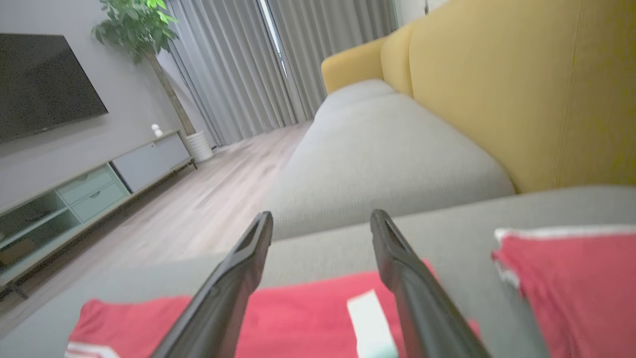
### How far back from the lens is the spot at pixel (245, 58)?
10.7 feet

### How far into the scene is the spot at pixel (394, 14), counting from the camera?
9.3 feet

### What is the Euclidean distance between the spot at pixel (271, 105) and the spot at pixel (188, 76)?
4.1 feet

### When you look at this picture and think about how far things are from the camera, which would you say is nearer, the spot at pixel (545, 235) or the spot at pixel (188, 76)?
the spot at pixel (545, 235)

